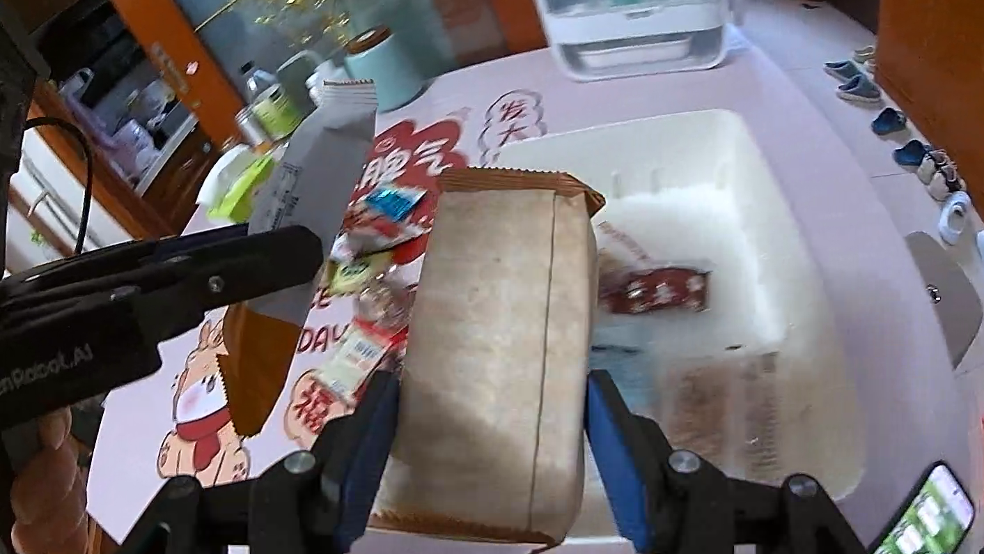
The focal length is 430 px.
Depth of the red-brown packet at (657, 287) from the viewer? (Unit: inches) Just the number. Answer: 12.6
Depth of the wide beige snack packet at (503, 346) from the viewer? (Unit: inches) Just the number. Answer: 4.6
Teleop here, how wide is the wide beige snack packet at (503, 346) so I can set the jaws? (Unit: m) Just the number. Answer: 0.053
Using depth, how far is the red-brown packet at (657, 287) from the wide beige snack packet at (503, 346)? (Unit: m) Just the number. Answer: 0.239
